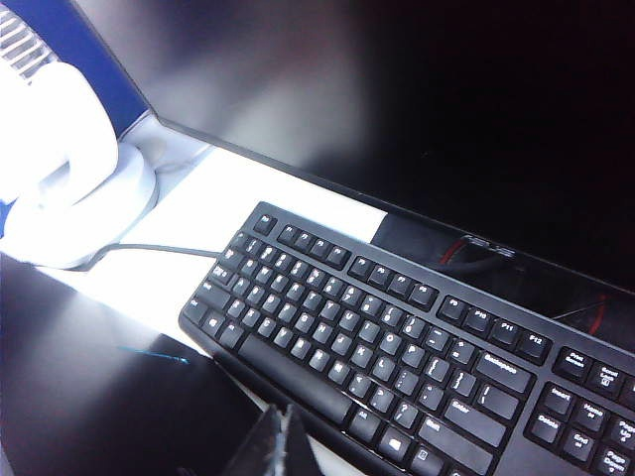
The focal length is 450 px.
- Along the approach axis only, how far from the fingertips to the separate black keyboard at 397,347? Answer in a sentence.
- For the fingertips to be even with the separate black keyboard at 397,347, the arm must advance 18.1 centimetres.
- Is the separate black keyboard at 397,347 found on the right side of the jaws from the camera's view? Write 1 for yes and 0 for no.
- 1
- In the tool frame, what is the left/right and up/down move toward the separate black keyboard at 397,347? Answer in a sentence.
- The in-plane displacement from the gripper axis to the separate black keyboard at 397,347 amounts to 6.0 centimetres to the right and 16.3 centimetres down.
